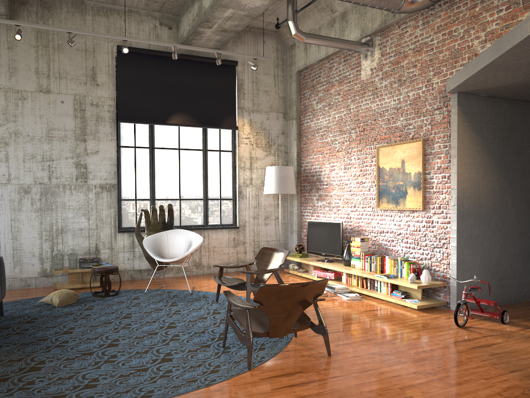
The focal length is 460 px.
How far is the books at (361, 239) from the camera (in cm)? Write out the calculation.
Endpoints: (351, 239), (369, 239)
Physical size ≈ 31.2 cm
Size in the image = 369 − 351 = 18 px
Distance = focal length × physical size / size in the image = 460 × 31.2 / 18 = 797.3 cm
